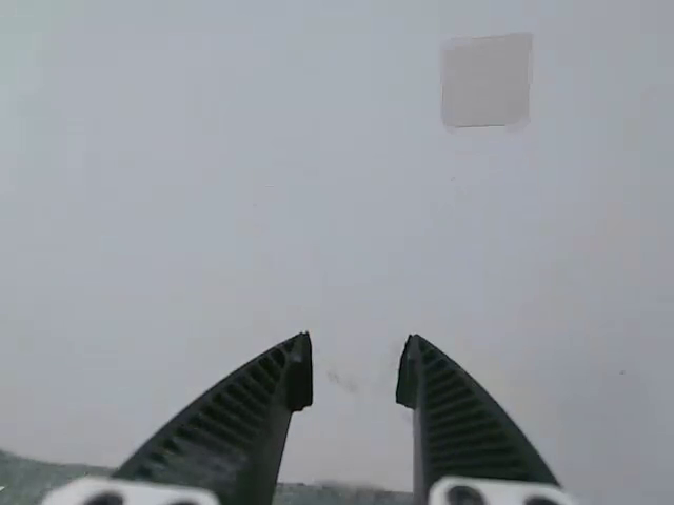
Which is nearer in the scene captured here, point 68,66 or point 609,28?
point 609,28

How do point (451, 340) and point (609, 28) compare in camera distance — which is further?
point (451, 340)

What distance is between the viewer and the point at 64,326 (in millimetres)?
489

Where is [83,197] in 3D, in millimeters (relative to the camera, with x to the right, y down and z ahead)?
(-219, -45, 424)

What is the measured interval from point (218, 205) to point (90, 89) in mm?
134

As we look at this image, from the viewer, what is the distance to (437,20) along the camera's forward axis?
308 millimetres

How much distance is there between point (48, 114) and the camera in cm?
39.8

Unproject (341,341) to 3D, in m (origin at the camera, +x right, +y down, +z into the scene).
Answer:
(0.008, 0.080, 0.414)

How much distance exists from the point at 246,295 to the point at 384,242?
0.132m

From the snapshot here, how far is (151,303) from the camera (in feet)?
1.474

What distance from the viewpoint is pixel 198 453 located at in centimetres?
8.3

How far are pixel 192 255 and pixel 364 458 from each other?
0.831ft

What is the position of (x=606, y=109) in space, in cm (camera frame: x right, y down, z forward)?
(16.9, -8.6, 29.8)

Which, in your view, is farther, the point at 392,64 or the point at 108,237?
the point at 108,237

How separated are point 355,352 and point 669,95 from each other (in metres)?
0.287

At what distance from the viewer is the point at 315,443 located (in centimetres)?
47.3

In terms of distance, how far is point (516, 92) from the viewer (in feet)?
1.022

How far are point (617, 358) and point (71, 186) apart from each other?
0.466 meters

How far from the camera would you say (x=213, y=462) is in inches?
3.18

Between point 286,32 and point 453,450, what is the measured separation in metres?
0.313

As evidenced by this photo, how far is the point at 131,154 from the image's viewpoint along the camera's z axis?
395 millimetres
